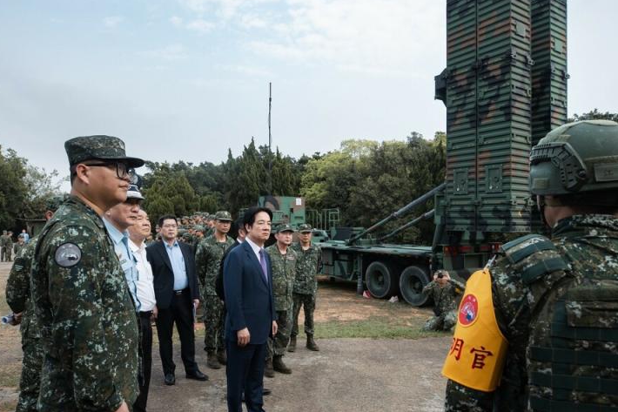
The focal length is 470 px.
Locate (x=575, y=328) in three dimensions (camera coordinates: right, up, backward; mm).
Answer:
(739, -340, -1290)

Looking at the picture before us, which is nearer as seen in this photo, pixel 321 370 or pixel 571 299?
pixel 571 299

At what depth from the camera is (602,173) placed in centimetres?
151

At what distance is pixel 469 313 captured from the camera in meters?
1.55

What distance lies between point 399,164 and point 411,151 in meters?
0.98

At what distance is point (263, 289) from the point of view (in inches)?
147

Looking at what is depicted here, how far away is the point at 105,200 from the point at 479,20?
8417mm

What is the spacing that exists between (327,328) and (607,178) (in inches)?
255

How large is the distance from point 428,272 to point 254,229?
710 cm

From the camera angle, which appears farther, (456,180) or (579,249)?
(456,180)

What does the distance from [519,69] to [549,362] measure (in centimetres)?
807

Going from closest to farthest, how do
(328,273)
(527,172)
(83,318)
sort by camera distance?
(83,318), (527,172), (328,273)

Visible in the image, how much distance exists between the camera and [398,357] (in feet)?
19.0

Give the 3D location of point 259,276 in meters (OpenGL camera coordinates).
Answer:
(-0.39, -0.56, -3.73)

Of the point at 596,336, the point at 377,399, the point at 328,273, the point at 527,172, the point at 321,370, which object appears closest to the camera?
the point at 596,336

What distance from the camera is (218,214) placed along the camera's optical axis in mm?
6296

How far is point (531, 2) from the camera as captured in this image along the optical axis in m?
8.91

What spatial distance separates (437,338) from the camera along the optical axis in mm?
6836

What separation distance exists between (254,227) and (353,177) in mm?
29702

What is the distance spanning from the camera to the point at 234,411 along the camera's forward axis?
348 cm

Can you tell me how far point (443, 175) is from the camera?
891 inches

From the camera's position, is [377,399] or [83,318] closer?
[83,318]

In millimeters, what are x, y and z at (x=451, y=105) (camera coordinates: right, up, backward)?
(2798, 1967, -9167)
